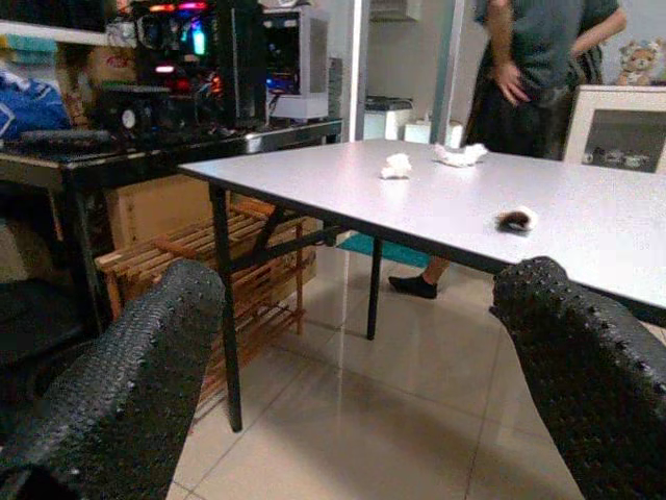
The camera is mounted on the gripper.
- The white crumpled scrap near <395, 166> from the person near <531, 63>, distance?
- It comes to 755 mm.
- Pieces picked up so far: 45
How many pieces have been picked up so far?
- So far, 45 pieces have been picked up.
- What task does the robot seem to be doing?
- It seems to be clearing small crumpled items off a table.
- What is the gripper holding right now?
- Nothing, it is empty.
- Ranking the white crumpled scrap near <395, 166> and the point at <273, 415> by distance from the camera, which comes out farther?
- Probably the point at <273, 415>.
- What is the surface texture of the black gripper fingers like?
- They are covered in a bumpy, textured pattern.
